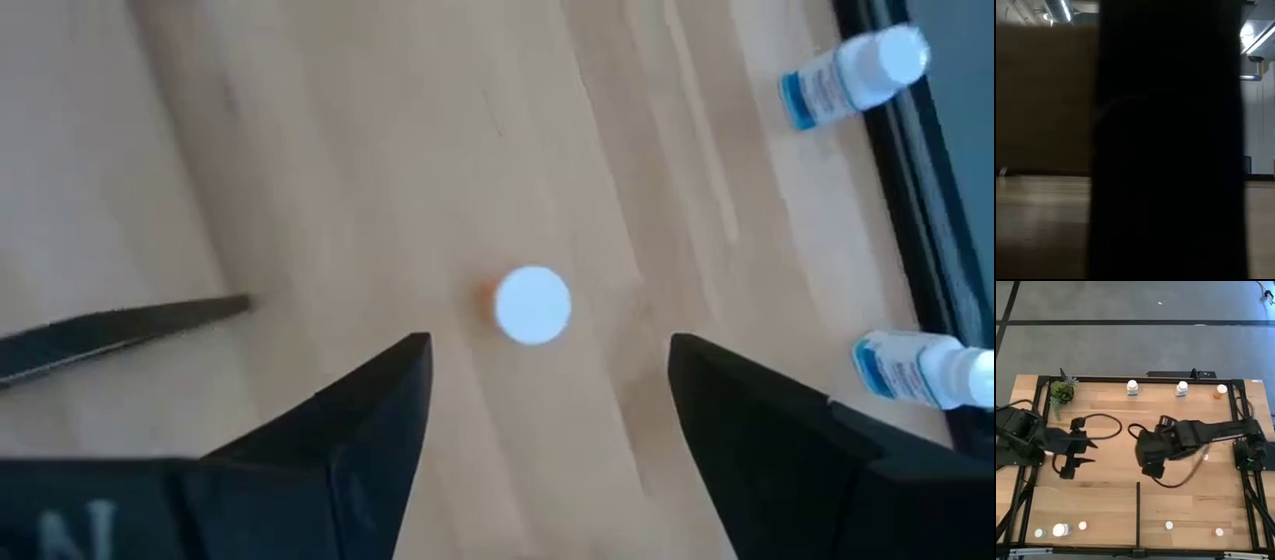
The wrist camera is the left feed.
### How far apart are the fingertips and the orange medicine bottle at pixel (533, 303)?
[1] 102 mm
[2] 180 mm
2

